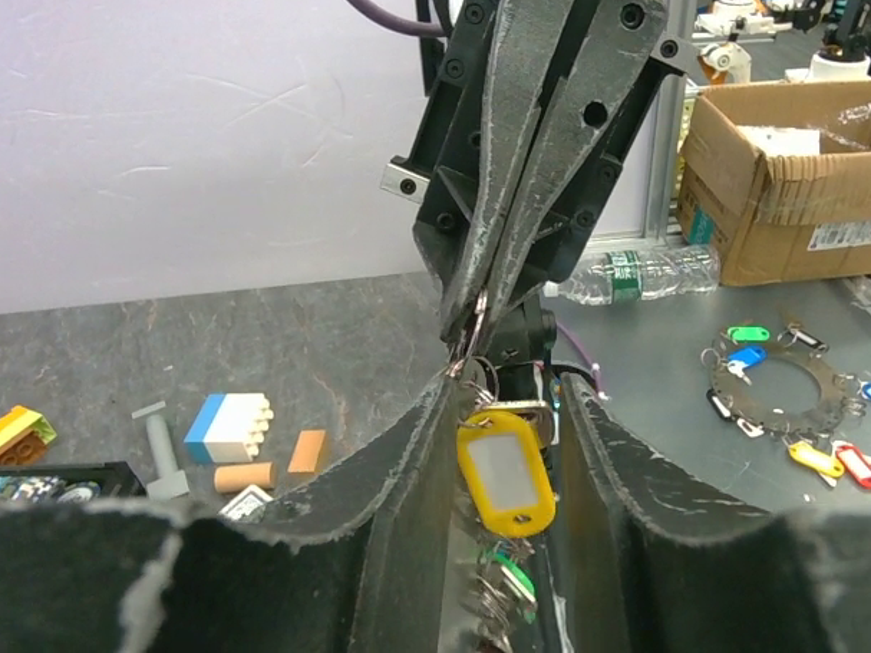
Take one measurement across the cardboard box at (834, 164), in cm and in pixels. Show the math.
Actual size ~ 25.1 cm
Opposite edges: (832, 83), (837, 275)
Apparent size = sqrt((837 - 832)**2 + (275 - 83)**2) = 192 px
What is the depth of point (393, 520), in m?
0.071
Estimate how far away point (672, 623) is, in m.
0.055
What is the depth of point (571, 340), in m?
0.717
